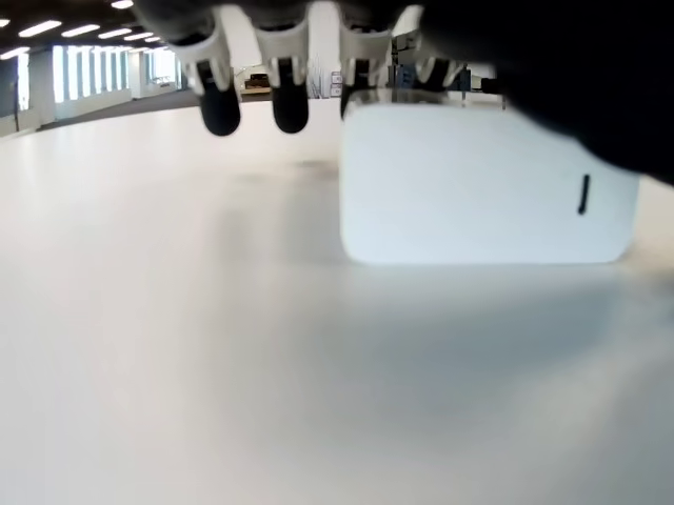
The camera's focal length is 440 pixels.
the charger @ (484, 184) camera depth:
74 millimetres
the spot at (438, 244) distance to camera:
81 millimetres
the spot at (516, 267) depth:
80 millimetres
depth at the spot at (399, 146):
72 millimetres
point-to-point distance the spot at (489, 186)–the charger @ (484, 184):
1 millimetre
